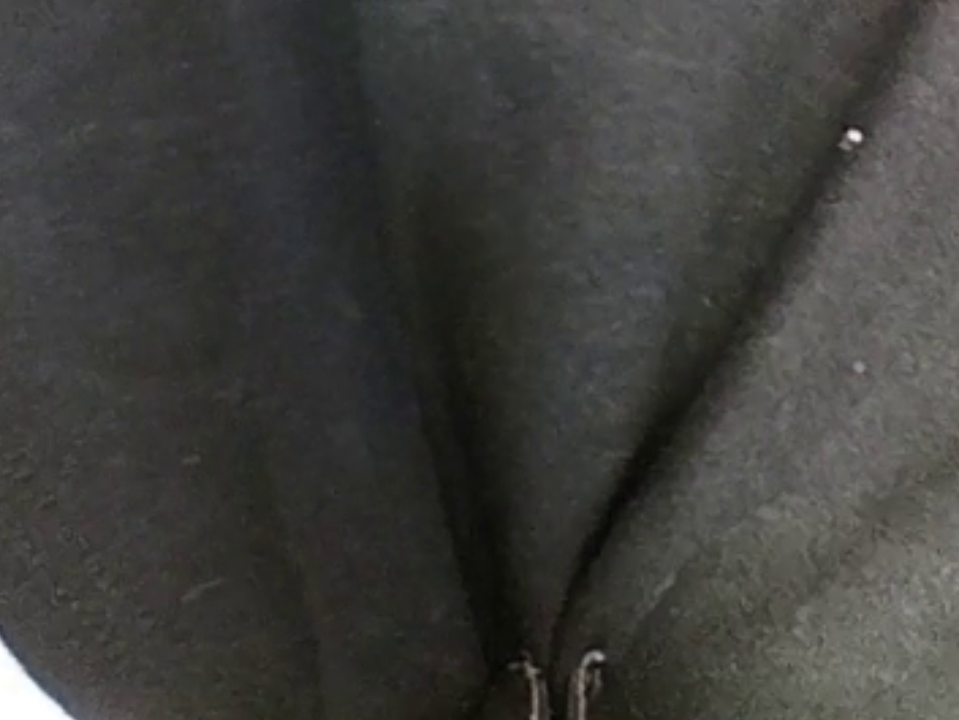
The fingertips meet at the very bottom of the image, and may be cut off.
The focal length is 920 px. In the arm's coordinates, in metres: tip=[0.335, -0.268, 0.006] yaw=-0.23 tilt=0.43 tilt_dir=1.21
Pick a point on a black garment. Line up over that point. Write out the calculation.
Black garment: pixel (455, 118)
Going straight down, the gripper lands at: (561, 707)
Gap right in the image ≈ -0.010 m
Gap up in the image ≈ 0.065 m
Image right, in the arm's axes = (cos(yaw), sin(yaw)) = (cos(-0.23), sin(-0.23)) = (0.974, -0.228)
Image up, in the arm's axes = (-sin(yaw), cos(yaw)) = (0.228, 0.974)
Move = gap right × image right + gap up × image up = -0.010 × (0.974, -0.228) + 0.065 × (0.228, 0.974) = (0.005, 0.066) m
New position = tip + move = (0.335, -0.268) + (0.005, 0.066) = (0.340, -0.202) m
Distance to move = √(0.005² + 0.066²) = 0.066 m
Lined up already (within 0.02 m)? 0.066 ≥ 0.02, so no
